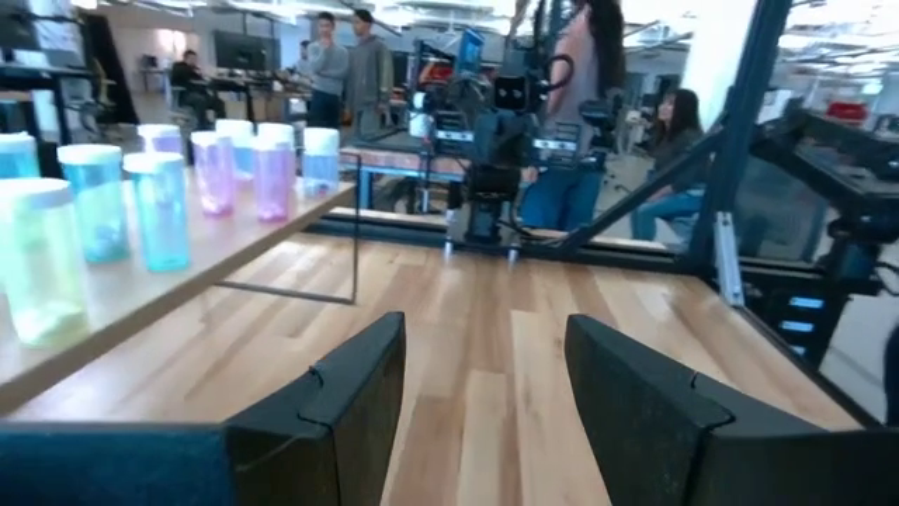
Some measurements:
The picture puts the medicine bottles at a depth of 24.2 cm.
